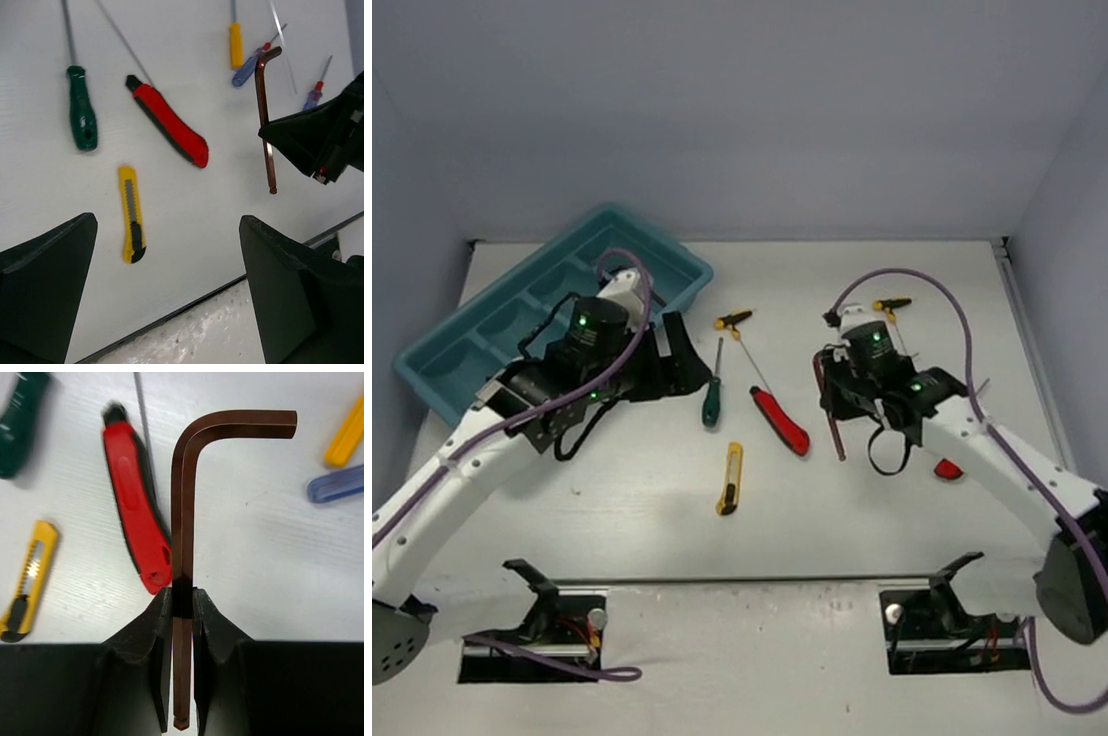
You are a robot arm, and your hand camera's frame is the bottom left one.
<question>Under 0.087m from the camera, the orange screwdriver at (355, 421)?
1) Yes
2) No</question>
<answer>2) No</answer>
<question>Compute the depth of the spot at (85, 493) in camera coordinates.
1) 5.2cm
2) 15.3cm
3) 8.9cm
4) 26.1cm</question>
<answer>4) 26.1cm</answer>
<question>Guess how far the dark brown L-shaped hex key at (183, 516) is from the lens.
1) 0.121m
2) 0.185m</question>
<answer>1) 0.121m</answer>
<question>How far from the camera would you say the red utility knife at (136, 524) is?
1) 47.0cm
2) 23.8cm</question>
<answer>2) 23.8cm</answer>
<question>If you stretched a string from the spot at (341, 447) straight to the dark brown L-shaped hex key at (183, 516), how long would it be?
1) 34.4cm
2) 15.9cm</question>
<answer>2) 15.9cm</answer>
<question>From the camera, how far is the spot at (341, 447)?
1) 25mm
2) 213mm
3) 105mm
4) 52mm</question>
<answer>2) 213mm</answer>
